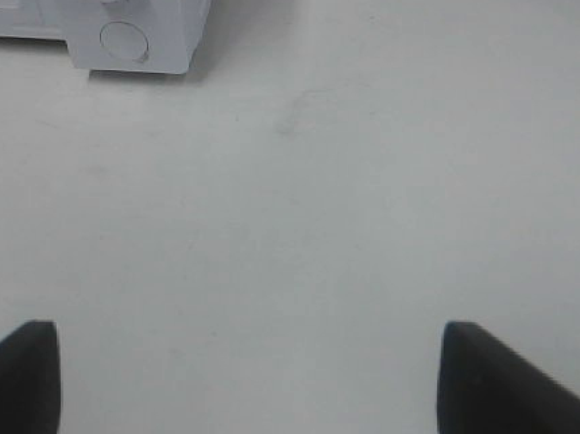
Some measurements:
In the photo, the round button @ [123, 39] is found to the left of the gripper.
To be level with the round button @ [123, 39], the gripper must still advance 16.3 in.
